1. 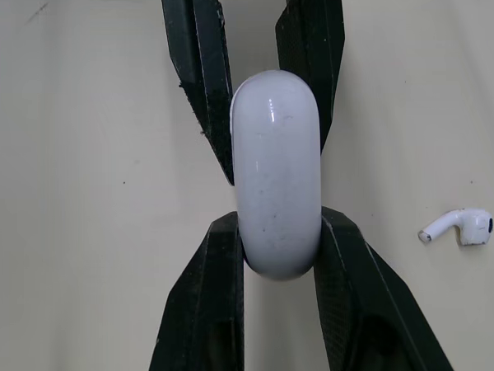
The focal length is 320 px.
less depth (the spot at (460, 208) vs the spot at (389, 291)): the spot at (389, 291)
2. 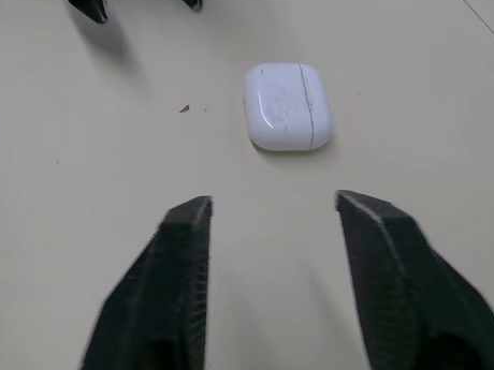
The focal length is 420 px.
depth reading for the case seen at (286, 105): 8 inches
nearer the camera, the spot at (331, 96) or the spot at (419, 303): the spot at (419, 303)
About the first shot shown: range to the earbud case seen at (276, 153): 3 inches
